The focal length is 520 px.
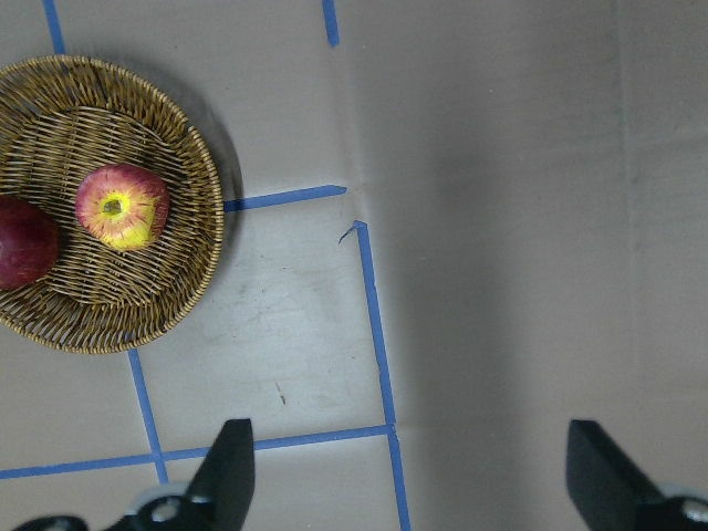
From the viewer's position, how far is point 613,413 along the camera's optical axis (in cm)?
50.2

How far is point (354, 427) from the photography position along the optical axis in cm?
50.8

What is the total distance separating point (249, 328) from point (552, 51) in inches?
14.22

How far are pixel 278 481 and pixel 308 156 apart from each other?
32.5 centimetres

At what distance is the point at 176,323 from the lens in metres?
0.45

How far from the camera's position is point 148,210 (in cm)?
40.6

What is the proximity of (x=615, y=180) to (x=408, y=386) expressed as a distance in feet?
0.87

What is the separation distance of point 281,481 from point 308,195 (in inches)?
11.45

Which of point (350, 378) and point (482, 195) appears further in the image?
point (350, 378)

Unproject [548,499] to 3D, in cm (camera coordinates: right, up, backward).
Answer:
(18.8, -23.7, -52.3)

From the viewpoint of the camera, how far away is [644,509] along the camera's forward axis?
10.2 cm

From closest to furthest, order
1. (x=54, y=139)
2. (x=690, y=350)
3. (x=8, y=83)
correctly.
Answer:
(x=8, y=83) → (x=54, y=139) → (x=690, y=350)

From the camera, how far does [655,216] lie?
1.506 feet

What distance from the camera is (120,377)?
19.77 inches

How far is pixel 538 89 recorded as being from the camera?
437 millimetres

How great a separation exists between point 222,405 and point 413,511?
221mm

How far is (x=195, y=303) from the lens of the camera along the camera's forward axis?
445 millimetres

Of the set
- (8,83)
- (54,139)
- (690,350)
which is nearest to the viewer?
(8,83)

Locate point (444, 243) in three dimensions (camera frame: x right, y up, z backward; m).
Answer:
(0.073, 0.020, -0.467)

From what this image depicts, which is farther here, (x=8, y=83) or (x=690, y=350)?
(x=690, y=350)

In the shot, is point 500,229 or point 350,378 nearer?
point 500,229

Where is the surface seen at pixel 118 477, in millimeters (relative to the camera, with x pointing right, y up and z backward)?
(-250, -216, -526)

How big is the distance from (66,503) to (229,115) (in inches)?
17.05
